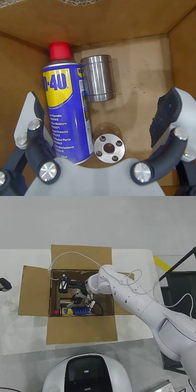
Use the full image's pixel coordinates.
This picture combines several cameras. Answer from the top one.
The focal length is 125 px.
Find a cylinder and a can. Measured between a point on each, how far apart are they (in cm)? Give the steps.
Cylinder: at (98, 79), depth ≈ 18.3 cm
Can: at (66, 109), depth ≈ 18.2 cm
Offset in the image plane ≈ 6.5 cm
Depth offset = 18.3 - 18.2 = 0.1 cm
Distance = sqrt(offset in the image plane^2 + depth offset^2) = sqrt(6.5^2 + 0.1^2) = 6.5 cm
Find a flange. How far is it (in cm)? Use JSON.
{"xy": [109, 149], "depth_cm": 23.0}
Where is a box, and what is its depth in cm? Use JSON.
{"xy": [120, 19], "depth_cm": 14.1}
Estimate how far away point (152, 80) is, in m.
0.222
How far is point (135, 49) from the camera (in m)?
0.220
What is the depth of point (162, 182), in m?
0.234
